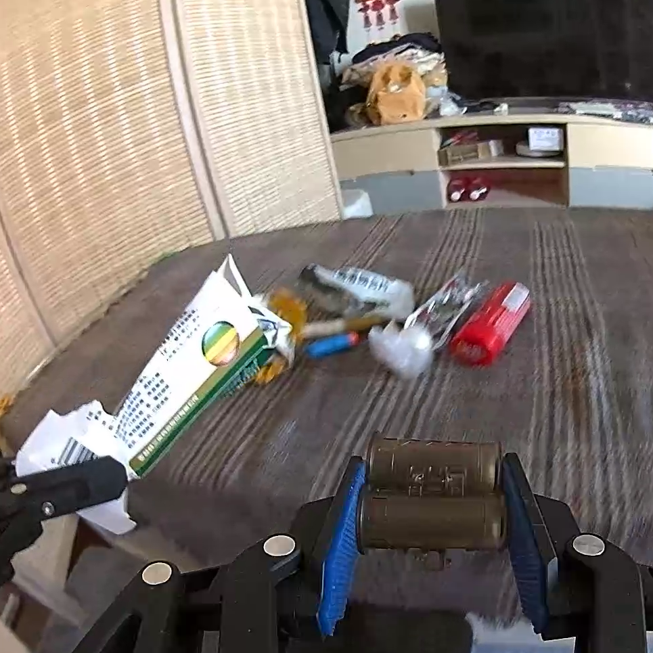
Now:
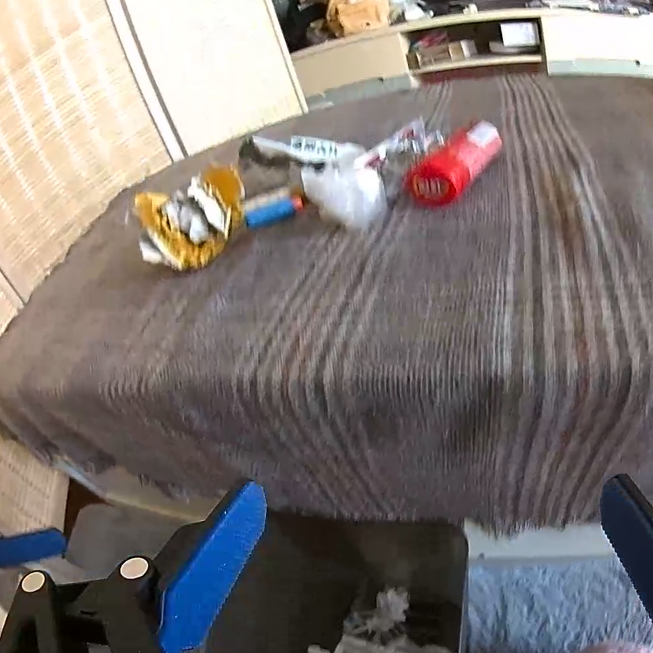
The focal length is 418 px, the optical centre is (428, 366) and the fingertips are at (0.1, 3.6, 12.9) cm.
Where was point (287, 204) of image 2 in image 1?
[343, 338]
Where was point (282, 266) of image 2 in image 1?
[344, 403]
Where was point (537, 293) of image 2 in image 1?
[549, 460]
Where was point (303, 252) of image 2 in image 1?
[362, 393]
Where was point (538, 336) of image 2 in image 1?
[547, 496]
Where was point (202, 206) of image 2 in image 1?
[271, 331]
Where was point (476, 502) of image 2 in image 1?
[482, 602]
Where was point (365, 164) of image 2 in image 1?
[417, 319]
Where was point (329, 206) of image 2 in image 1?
[388, 358]
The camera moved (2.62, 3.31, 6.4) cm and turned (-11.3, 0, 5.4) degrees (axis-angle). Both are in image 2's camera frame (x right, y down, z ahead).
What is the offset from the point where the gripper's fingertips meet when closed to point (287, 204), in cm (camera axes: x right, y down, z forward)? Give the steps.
Match in image 1: (343, 338)
Lens distortion: too large to triangulate
Depth ≈ 27.2 cm
Right of the camera ≈ -10.2 cm
Down from the camera ≈ -11.7 cm
Offset = (right, down, depth) - fingertips = (-10.2, -11.7, 27.2) - (0.1, 3.6, 12.9) = (-10.3, -15.3, 14.3) cm
Between the fingers? no
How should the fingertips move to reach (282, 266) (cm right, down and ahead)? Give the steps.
Match in image 1: (344, 403)
Lens distortion: too large to triangulate
Depth ≈ 23.2 cm
Right of the camera ≈ -8.7 cm
Down from the camera ≈ -5.9 cm
Offset = (right, down, depth) - fingertips = (-8.7, -5.9, 23.2) - (0.1, 3.6, 12.9) = (-8.8, -9.5, 10.3) cm
Between the fingers? no
